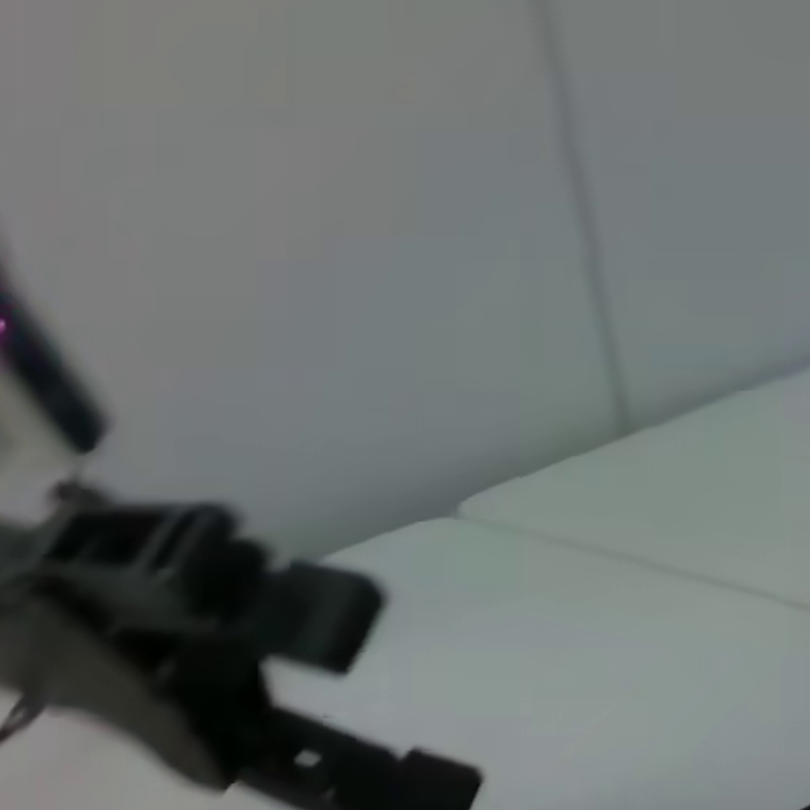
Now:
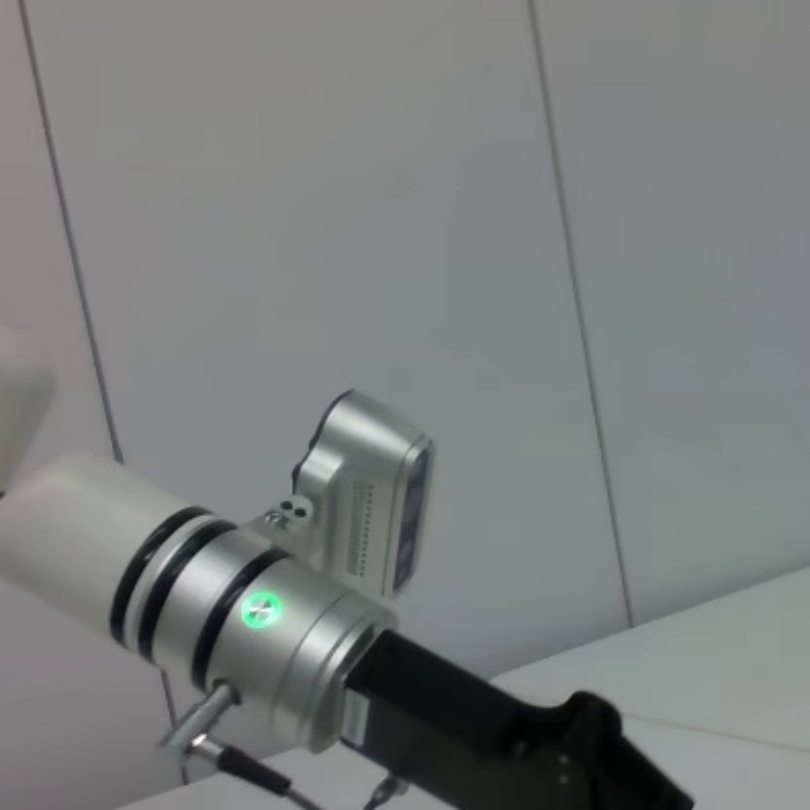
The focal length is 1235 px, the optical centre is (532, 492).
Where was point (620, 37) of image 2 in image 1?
out of view
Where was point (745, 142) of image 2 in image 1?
out of view
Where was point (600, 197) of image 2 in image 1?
out of view
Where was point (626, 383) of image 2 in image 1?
[617, 150]
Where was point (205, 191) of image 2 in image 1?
out of view
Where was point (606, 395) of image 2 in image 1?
[593, 166]
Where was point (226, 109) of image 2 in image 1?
out of view
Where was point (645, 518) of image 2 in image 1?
[639, 310]
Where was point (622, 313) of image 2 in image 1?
[612, 64]
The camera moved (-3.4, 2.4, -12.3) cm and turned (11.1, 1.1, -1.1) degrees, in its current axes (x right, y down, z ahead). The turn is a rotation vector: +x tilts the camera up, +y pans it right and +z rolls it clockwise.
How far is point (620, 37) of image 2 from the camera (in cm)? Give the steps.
Match in image 1: out of view, so can't triangulate
Depth ≈ 105.8 cm
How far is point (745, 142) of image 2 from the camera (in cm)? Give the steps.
Match in image 1: out of view, so can't triangulate
Depth ≈ 113.2 cm
